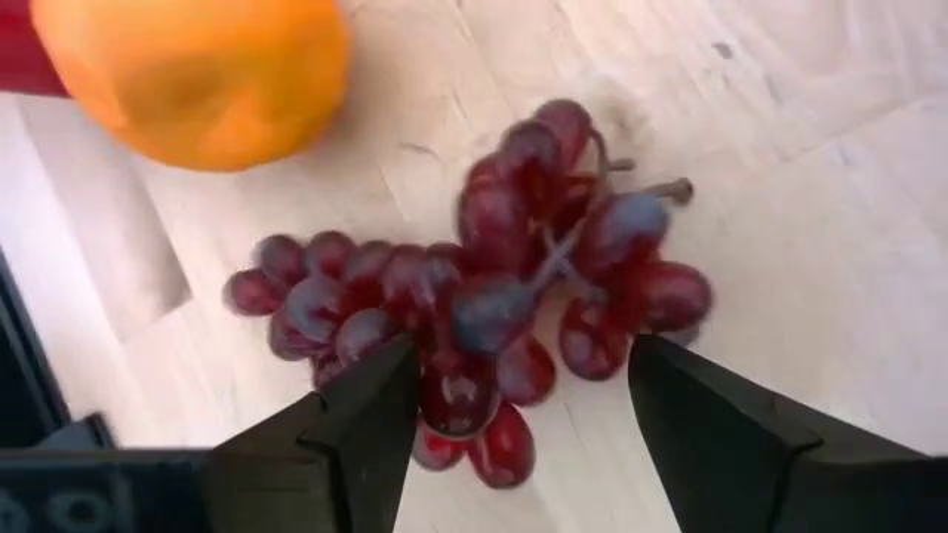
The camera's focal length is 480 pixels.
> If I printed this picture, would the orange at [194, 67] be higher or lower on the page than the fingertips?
higher
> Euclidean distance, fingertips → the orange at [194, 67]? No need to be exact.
~10 centimeters
